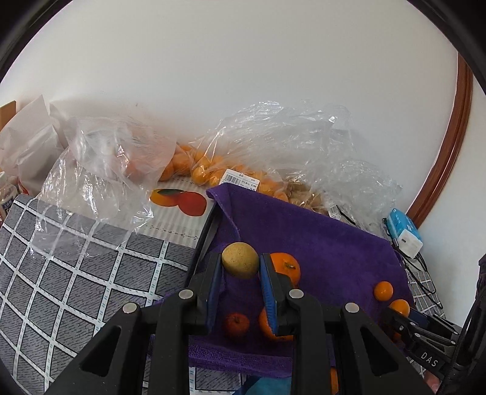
Of the two upright gridlines in a rule-of-thirds overlay, which one, left or right, is more distant from the purple towel located at (319,237)?
Left
If you had to point to where the purple towel located at (319,237) is, would you point left or right of centre?
Right
